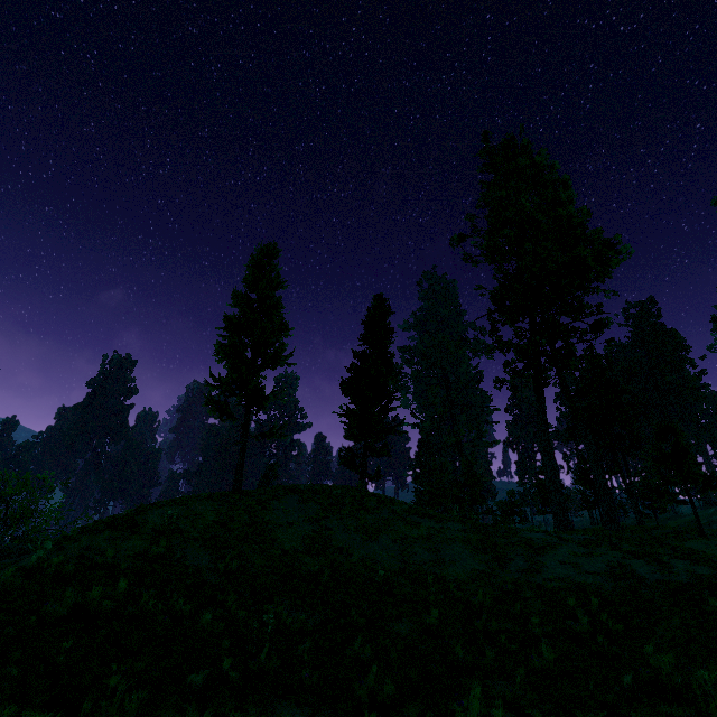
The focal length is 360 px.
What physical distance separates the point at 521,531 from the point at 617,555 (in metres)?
4.98

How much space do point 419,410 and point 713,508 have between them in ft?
151

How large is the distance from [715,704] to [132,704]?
290 inches

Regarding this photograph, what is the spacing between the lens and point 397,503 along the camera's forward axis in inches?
811

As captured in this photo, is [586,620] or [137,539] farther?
[137,539]

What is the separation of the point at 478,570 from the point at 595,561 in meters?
4.83

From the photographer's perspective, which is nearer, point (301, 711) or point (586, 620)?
point (301, 711)

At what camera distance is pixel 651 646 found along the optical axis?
7.17m

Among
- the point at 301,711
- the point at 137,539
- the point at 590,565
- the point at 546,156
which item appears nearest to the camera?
the point at 301,711

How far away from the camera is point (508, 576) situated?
515 inches

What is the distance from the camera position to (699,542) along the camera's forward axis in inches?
677

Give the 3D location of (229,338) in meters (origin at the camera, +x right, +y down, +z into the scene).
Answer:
(-7.67, -1.16, 21.25)

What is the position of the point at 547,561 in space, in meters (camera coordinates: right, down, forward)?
(7.50, 8.07, 14.23)

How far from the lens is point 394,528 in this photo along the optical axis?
16.9 meters

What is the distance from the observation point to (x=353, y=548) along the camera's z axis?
14.6 meters

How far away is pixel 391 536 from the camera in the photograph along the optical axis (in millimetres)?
16109

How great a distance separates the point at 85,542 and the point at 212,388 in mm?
10223

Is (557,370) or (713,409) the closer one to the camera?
(557,370)

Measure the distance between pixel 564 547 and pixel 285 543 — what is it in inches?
482

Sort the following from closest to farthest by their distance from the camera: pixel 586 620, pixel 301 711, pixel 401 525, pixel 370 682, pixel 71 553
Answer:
pixel 301 711 → pixel 370 682 → pixel 586 620 → pixel 71 553 → pixel 401 525

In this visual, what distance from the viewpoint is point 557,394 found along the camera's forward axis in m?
74.6

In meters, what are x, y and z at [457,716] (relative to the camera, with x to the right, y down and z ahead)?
(1.30, 4.70, 4.70)

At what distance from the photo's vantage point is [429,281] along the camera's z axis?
7625 centimetres
